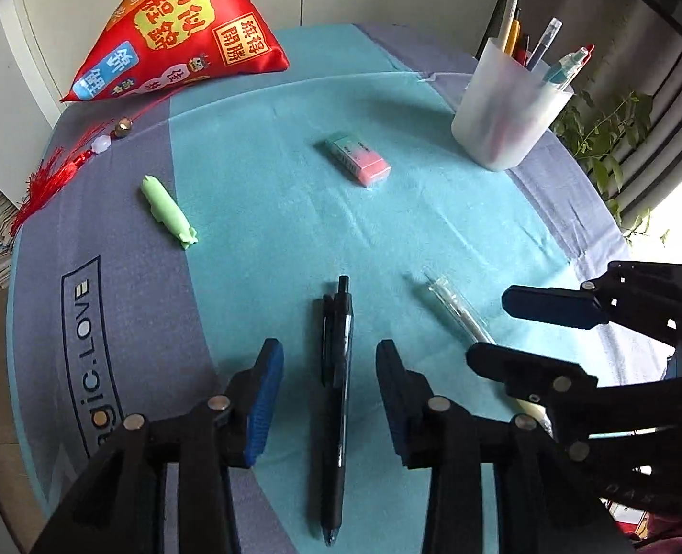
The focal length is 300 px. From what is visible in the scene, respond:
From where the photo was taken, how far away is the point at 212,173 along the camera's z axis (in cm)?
17.6

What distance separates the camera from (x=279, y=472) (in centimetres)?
11.4

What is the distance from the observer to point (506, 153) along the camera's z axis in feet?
0.63

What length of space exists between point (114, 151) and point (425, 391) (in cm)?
27.6

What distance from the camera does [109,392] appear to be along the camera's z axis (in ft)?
0.37

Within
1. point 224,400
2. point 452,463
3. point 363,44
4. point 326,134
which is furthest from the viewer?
point 363,44

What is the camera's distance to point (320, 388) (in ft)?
0.44

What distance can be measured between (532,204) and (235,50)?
286 millimetres

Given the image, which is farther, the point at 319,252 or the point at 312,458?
the point at 319,252

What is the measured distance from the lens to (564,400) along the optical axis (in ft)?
0.23

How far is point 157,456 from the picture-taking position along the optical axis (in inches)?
2.40

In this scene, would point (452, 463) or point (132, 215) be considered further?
point (132, 215)

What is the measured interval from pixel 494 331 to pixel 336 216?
0.382ft

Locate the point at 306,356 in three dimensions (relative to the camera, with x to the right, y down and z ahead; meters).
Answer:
(-0.017, 0.039, 0.139)

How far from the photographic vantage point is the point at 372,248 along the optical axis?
6.56 inches

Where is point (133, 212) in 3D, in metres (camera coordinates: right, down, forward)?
(-0.138, -0.043, 0.157)

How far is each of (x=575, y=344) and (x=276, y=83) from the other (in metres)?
0.32

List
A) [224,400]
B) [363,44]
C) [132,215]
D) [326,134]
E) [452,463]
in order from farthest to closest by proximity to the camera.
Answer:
[363,44]
[326,134]
[132,215]
[224,400]
[452,463]

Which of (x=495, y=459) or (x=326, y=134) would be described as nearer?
(x=495, y=459)

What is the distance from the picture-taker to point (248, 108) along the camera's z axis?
0.20 meters

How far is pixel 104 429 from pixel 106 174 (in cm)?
18.5

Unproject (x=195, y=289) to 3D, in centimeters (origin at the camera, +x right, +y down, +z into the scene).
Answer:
(-7.9, 0.7, 14.5)

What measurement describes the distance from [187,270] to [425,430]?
141mm
